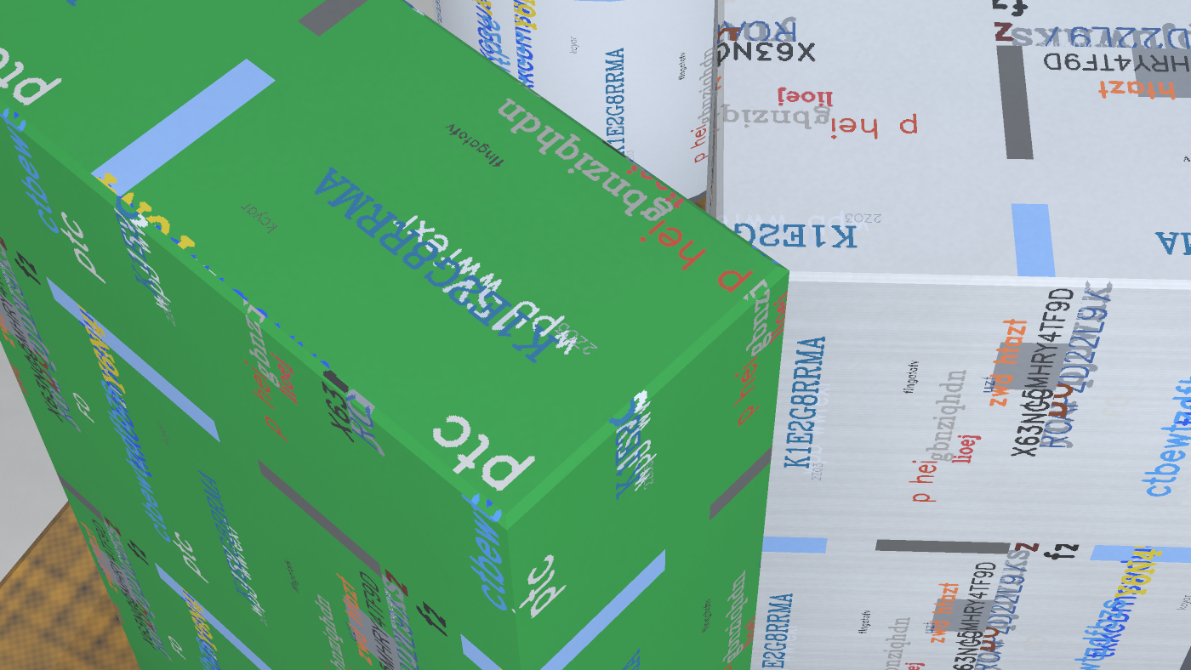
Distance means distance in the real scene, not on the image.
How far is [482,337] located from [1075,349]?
0.309ft

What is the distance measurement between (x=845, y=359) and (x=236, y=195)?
8.9cm

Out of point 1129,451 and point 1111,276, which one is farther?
point 1129,451

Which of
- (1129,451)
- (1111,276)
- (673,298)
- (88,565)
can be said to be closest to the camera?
(673,298)

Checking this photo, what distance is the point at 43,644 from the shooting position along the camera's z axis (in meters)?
0.363

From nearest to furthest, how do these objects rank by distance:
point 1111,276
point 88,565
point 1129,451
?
point 1111,276 → point 1129,451 → point 88,565

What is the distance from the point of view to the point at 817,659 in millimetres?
326

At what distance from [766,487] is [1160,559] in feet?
0.307

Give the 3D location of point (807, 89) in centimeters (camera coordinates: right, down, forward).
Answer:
(2.6, -3.0, 26.3)

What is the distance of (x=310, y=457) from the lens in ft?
0.679

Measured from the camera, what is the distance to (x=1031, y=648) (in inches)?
12.60

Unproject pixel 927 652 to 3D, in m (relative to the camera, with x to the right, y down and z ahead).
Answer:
(0.050, 0.048, 0.323)

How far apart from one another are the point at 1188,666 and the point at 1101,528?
3.10 inches

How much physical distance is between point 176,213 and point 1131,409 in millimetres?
127

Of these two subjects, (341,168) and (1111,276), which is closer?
(341,168)

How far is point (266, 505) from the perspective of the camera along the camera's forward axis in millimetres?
229

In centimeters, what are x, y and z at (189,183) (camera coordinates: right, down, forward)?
(-3.8, -1.4, 20.2)

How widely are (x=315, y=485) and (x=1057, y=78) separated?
11.0cm

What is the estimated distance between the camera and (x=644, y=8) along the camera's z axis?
35.9cm

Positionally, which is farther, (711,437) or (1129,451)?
(1129,451)

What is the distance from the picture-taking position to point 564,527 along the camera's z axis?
19.0cm

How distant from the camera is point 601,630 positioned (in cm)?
21.3

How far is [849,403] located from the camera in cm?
26.7
